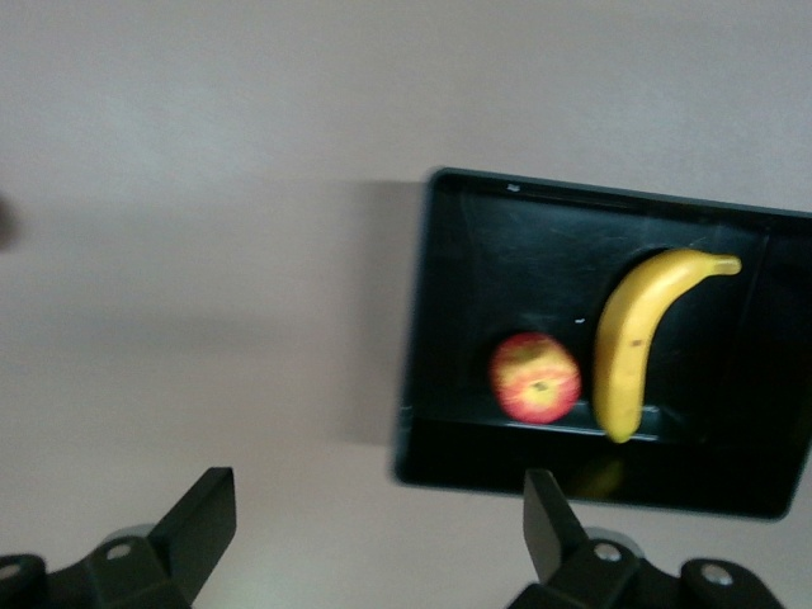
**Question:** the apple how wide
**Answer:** About 7 cm.

